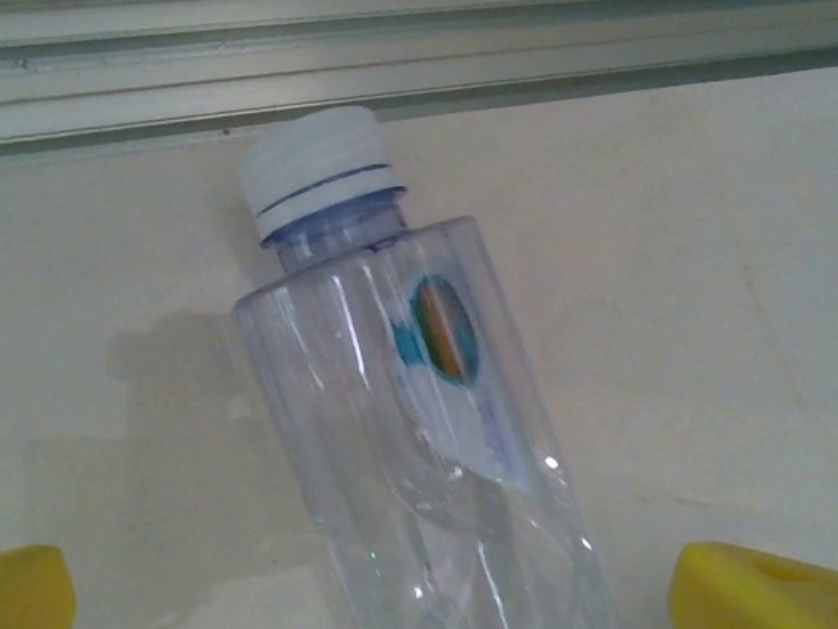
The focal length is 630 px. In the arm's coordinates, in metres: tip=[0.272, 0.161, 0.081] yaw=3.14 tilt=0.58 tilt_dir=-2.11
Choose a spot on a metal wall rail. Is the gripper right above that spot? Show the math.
Metal wall rail: pixel (328, 72)
Where the gripper would land: (286, 493)
Offset right in the picture ≈ 0.014 m
Offset up in the picture ≈ 0.112 m
Picture right, in the arm's axes = (cos(yaw), sin(yaw)) = (cos(3.14), sin(3.14)) = (-1.000, 0.002)
Picture up, in the arm's axes = (-sin(yaw), cos(yaw)) = (-0.002, -1.000)
Move = offset right × picture right + offset up × picture up = 0.014 × (-1.000, 0.002) + 0.112 × (-0.002, -1.000) = (-0.014, -0.112) m
Goal = tip + move = (0.272, 0.161) + (-0.014, -0.112) = (0.258, 0.049) m
Length of the move = √((-0.014)² + (-0.112)²) = 0.113 m
Lined up (within 0.02 m)? 0.113 ≥ 0.02, so no
